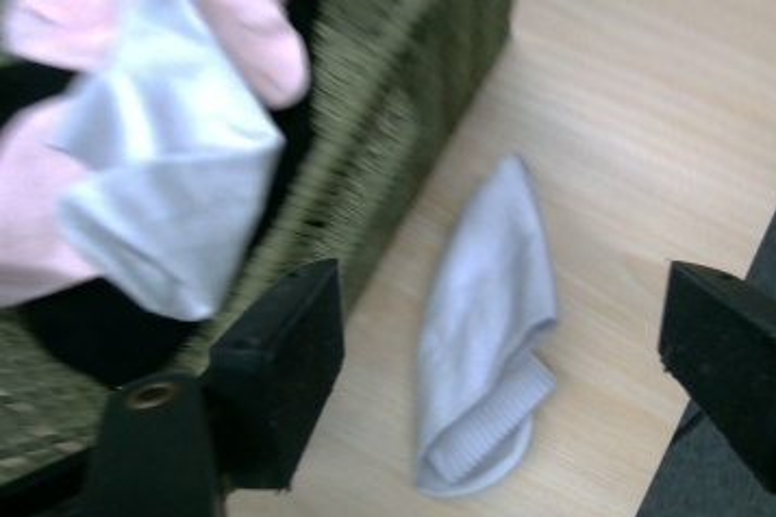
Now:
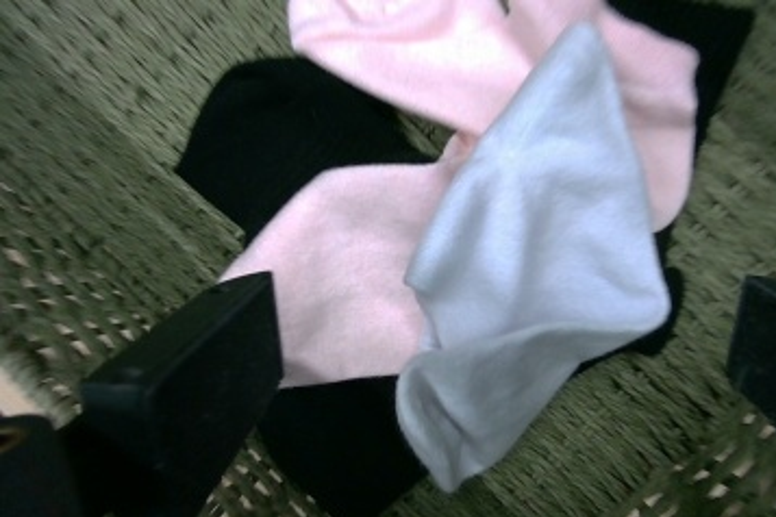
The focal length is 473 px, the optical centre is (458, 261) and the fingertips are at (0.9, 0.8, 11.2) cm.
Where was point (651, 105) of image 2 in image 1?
[260, 23]
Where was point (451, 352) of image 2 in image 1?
[91, 181]
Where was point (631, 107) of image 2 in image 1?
[245, 27]
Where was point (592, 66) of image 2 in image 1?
out of view
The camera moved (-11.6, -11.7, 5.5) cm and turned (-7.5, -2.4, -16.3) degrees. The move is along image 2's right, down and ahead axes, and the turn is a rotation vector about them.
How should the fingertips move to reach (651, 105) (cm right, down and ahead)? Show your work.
Same point in image 1: (260, 23)
Lens distortion: small
With the camera's turn undone = (260, 23) rotated by (7.5, 2.4, 16.3) degrees = (355, -104)
Parallax in x = 355 - 651 = -296 px
Pixels from centre = 355 - 458 = -103 px
Depth = (focal length * move right - pixels from centre * move ahead) / parallax = (473 * (-11.6) - (-103) * 5.5) / (-296) = (-5486.8 - (-566.5)) / (-296) = -4920.3 / (-296) = 16.6 cm
Right of the camera = (x - centre x) * depth / focal length = (651 - 458) * 16.6 / 473 = 6.8 cm
Down from the camera = (y - centre y) * depth / focal length = (105 - 261) * 16.6 / 473 = -5.5 cm
Offset = (right, down, depth) - fingertips = (6.8, -5.5, 16.6) - (0.9, 0.8, 11.2) = (5.9, -6.3, 5.4) cm
Is that point where the fingertips would close? no
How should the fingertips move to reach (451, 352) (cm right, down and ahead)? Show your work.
Same point in image 1: (91, 181)
Lens distortion: small
With the camera's turn undone = (91, 181) rotated by (7.5, 2.4, 16.3) degrees = (152, 20)
Parallax in y = 20 - 352 = -332 px
Pixels from centre = 20 - 261 = -241 px
Depth = (focal length * move down - pixels from centre * move ahead) / parallax = (473 * (-11.7) - (-241) * 5.5) / (-332) = (-5534.1 - (-1325.5)) / (-332) = -4208.6 / (-332) = 12.7 cm
Right of the camera = (x - centre x) * depth / focal length = (451 - 458) * 12.7 / 473 = -0.2 cm
Down from the camera = (y - centre y) * depth / focal length = (352 - 261) * 12.7 / 473 = 2.4 cm
Offset = (right, down, depth) - fingertips = (-0.2, 2.4, 12.7) - (0.9, 0.8, 11.2) = (-1.1, 1.6, 1.5) cm
Is that point where the fingertips would close? no
